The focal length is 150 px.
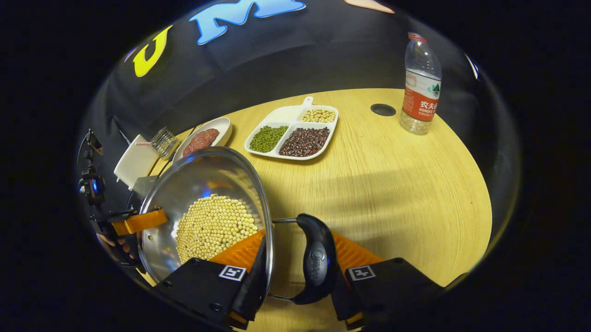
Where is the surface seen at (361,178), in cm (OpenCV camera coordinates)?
(8.4, 1.3, 17.6)

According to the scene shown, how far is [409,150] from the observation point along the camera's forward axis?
0.18 m

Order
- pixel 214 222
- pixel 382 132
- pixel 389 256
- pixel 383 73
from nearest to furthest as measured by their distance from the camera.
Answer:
pixel 389 256, pixel 214 222, pixel 382 132, pixel 383 73

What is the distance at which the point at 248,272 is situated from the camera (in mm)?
64

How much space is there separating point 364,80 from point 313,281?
19.67 inches

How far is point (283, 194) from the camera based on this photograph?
0.635 feet

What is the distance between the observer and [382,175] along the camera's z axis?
170mm

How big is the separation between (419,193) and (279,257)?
0.628 ft

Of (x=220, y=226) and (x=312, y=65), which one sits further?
(x=312, y=65)

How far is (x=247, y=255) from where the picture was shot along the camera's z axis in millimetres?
85

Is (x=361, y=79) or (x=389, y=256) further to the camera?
(x=361, y=79)

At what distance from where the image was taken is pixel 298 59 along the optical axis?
0.31 metres

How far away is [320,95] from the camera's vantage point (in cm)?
36.7

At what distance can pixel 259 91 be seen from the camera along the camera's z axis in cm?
40.0

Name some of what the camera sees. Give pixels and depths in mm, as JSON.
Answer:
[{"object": "counter", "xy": [392, 184], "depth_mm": 157}]

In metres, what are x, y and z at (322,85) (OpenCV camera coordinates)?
(0.076, -0.284, 0.368)

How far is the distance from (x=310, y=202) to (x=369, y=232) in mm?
81

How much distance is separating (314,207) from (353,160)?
0.308ft
